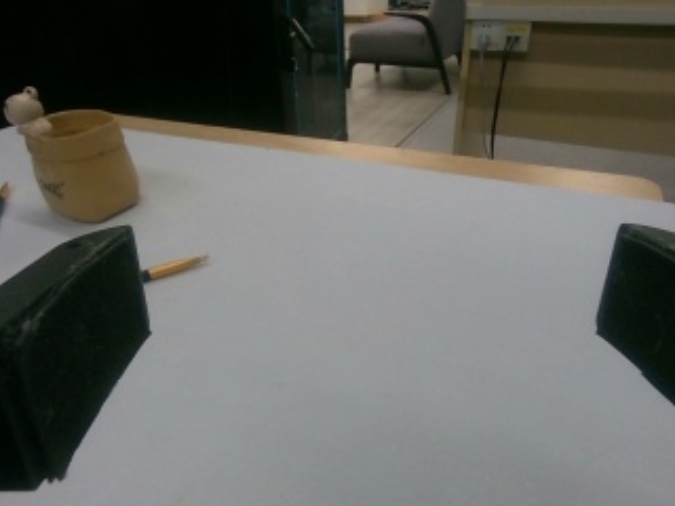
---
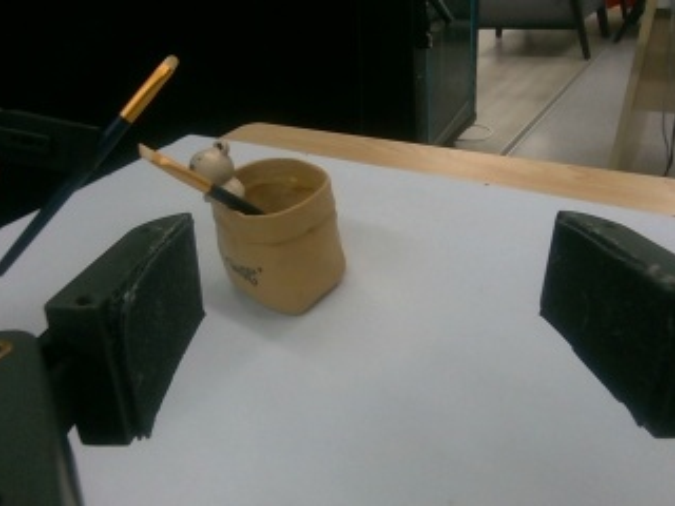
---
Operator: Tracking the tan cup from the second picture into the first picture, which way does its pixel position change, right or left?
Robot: left
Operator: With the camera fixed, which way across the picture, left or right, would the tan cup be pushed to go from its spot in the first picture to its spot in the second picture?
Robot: right
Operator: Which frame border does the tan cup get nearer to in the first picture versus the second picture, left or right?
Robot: left
